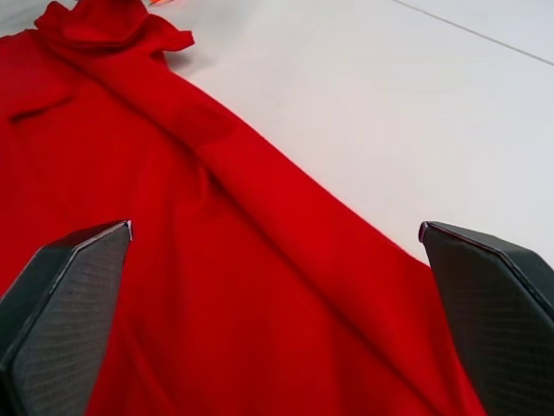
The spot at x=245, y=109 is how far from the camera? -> It's roughly 27.1 centimeters from the lens.
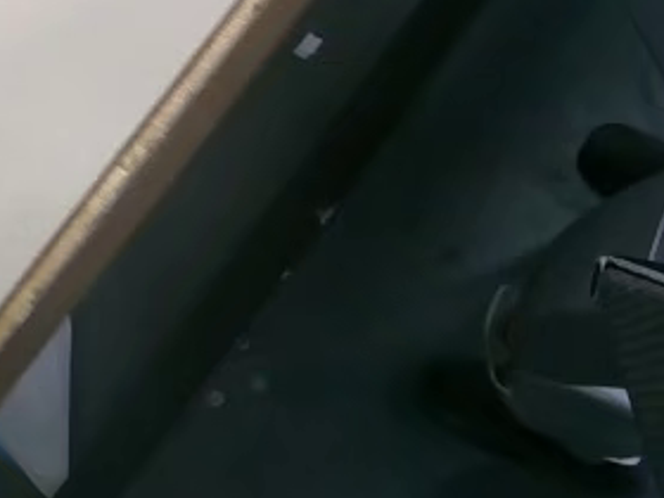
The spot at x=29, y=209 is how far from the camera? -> It's roughly 14.0 centimeters from the lens.
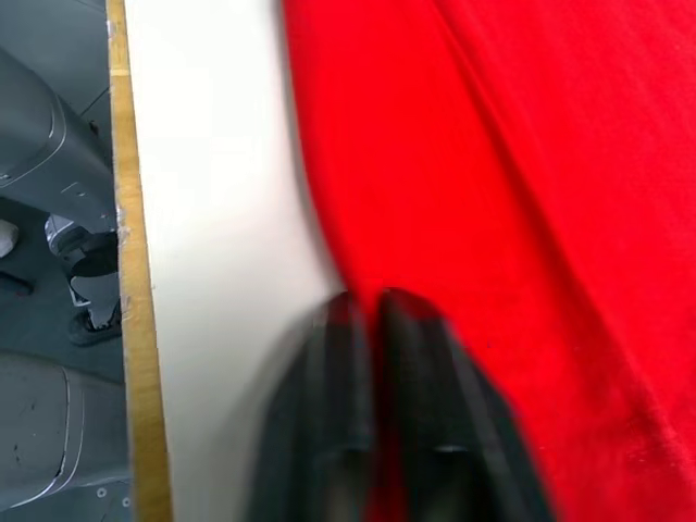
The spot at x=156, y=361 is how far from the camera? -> It's roughly 8.7 centimeters from the lens.
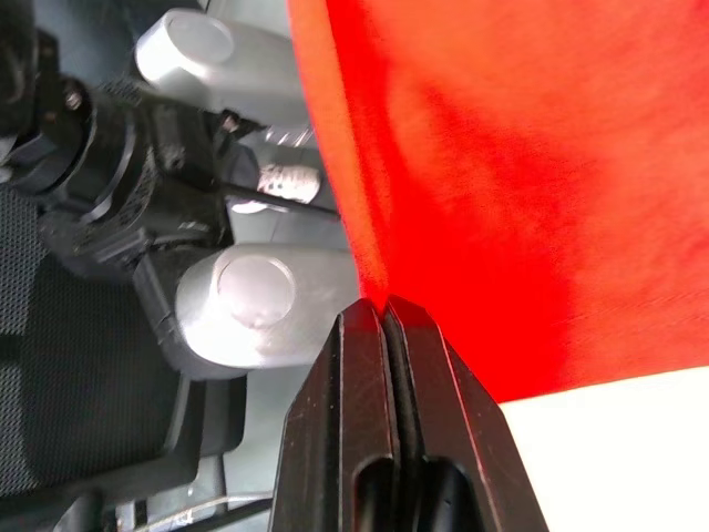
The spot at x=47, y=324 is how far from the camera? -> It's roughly 47.0 centimeters from the lens.
